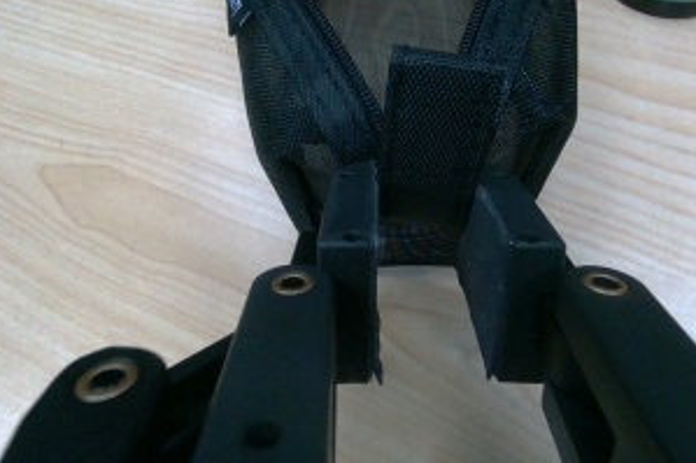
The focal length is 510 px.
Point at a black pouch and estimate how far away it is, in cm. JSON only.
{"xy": [401, 12], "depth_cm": 20.9}
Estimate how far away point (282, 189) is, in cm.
10.3
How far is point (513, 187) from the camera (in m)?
0.091
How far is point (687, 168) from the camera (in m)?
0.164
